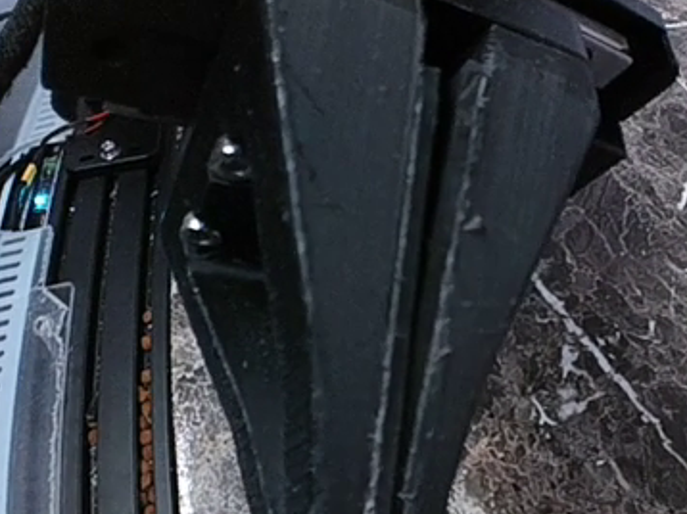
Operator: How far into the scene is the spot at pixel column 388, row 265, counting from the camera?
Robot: around 7.1 centimeters
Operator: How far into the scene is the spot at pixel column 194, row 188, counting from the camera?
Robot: around 9.9 centimeters
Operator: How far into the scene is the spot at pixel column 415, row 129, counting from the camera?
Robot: around 7.3 centimeters
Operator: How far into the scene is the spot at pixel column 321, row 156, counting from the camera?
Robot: around 6.9 centimeters
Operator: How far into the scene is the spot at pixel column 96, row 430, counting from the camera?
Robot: around 31.0 centimeters
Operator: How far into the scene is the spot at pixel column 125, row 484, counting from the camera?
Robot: around 28.9 centimeters
